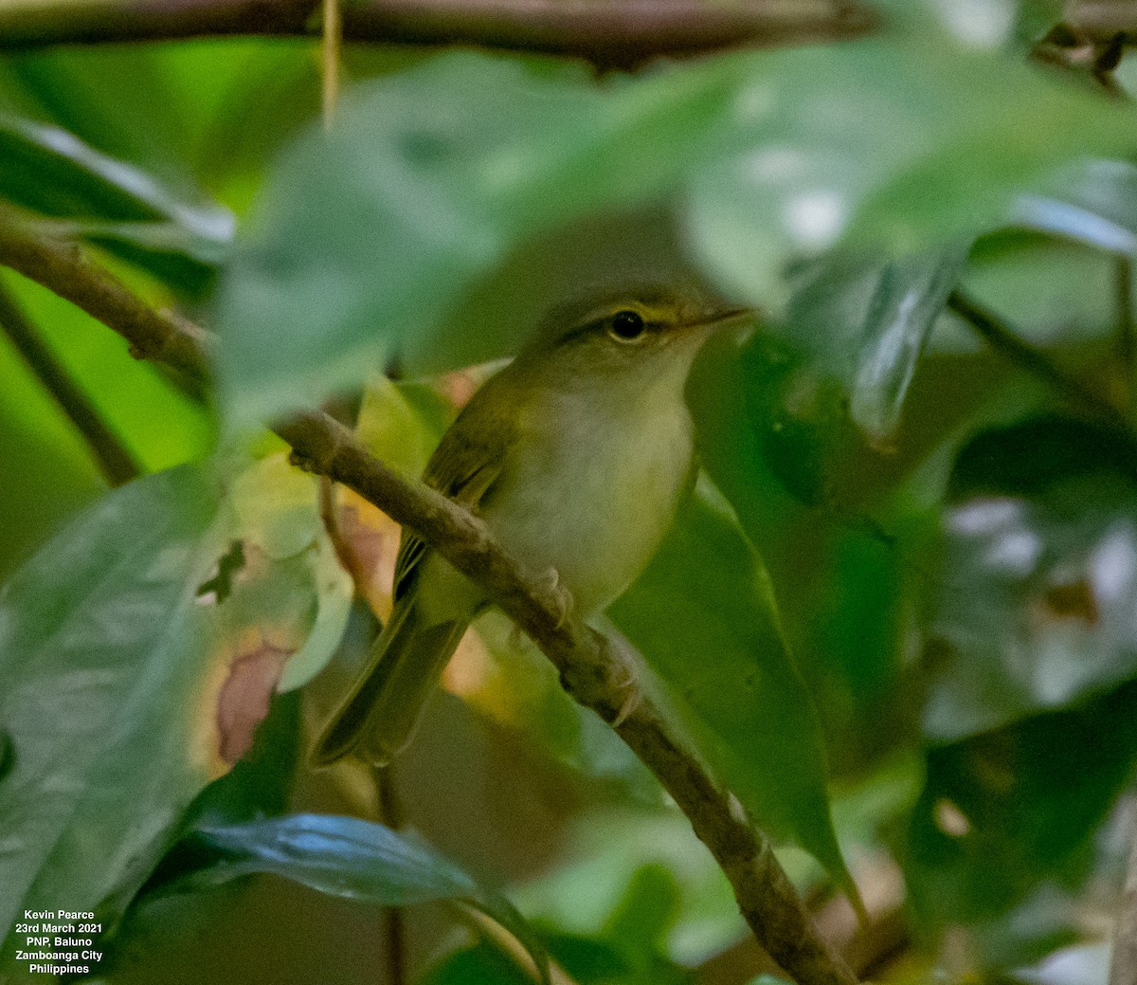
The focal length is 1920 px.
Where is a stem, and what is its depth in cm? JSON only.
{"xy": [1034, 358], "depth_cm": 30.2}
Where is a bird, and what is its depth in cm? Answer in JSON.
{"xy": [544, 489], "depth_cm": 31.5}
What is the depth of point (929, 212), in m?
0.164
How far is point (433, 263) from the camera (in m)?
0.163
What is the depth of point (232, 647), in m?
0.272
